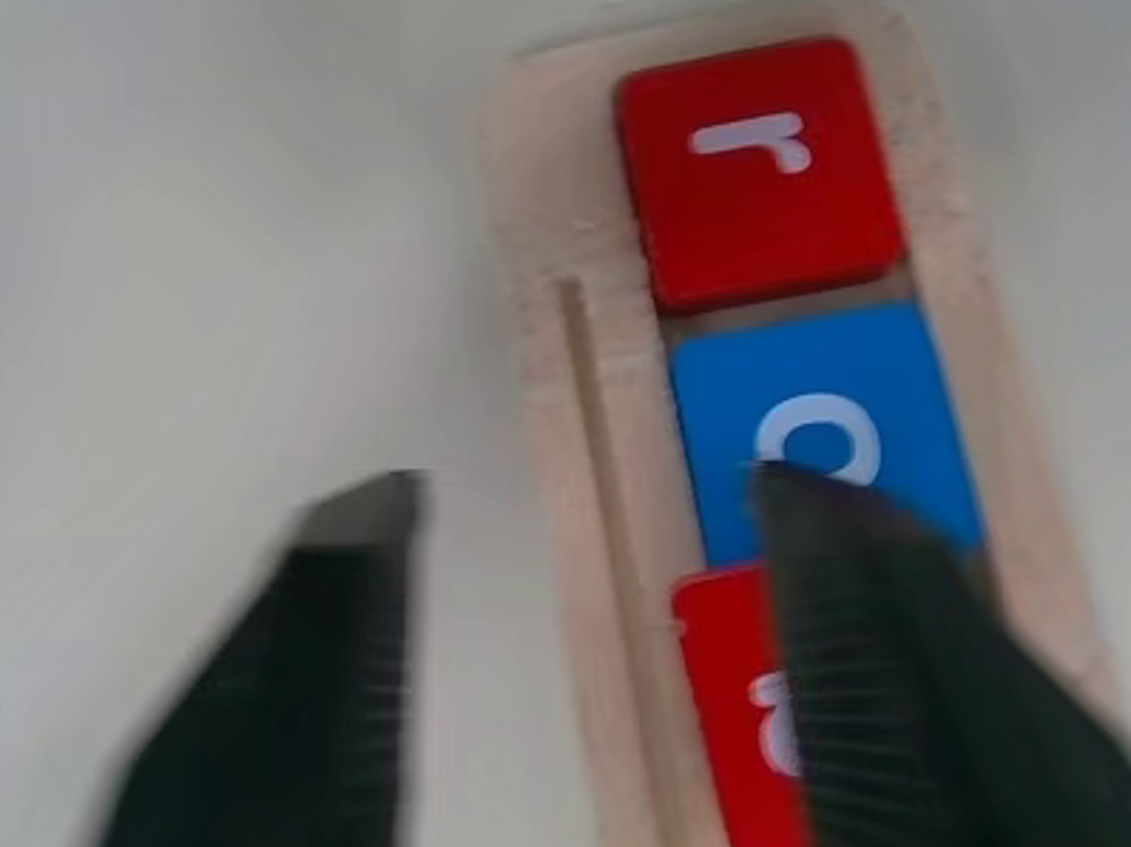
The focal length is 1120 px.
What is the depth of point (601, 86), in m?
0.161
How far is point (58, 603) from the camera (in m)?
0.159
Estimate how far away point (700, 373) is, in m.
0.142
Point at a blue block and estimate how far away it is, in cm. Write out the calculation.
Location: (836, 396)
Edge pixels: (691, 468), (954, 420)
Span in pixels = √((954 − 691)² + (468 − 420)²) = 267 px
Actual span ≈ 3.3 cm
Depth = focal length × actual span / span in pixels = 1120 × 3.3 / 267 = 13.8 cm
